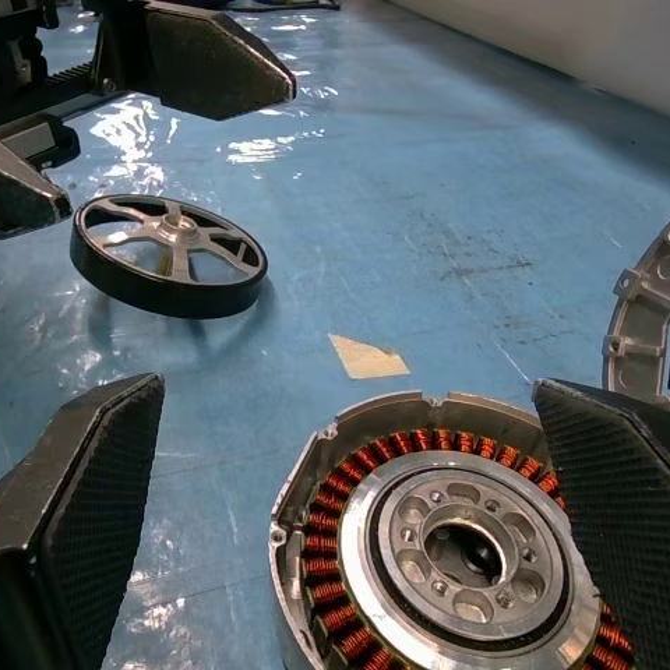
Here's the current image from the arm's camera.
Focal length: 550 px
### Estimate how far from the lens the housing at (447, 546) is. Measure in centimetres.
14.1 centimetres

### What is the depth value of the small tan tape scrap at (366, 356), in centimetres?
22.6 centimetres

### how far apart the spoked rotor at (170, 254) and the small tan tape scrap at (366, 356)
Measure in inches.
3.6 inches

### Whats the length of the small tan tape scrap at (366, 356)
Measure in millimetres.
29 millimetres

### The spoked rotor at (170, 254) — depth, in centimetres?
22.7 centimetres

